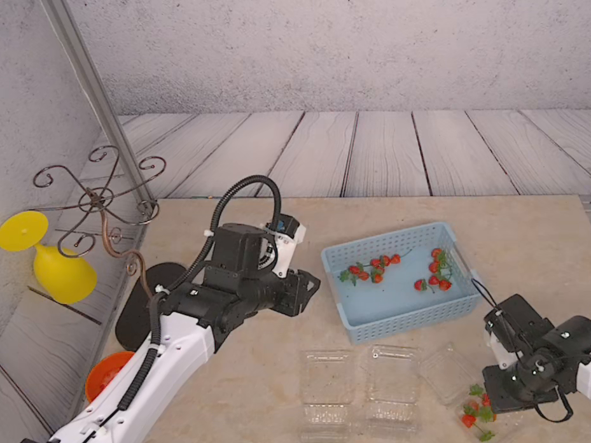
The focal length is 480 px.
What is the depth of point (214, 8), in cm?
91.2
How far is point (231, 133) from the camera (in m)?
1.125
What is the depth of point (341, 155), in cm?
117.3
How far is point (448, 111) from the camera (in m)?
1.082
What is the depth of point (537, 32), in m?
0.944
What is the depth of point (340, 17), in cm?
92.7
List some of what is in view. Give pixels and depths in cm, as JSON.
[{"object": "dark wire jewellery stand", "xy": [100, 196], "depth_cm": 80.2}, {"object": "yellow plastic goblet", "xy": [63, 275], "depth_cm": 78.9}]
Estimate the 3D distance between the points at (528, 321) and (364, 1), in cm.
64.4
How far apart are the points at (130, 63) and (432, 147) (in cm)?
68.5
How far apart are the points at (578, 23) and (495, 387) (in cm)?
70.8
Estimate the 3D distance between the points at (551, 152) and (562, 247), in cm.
23.4
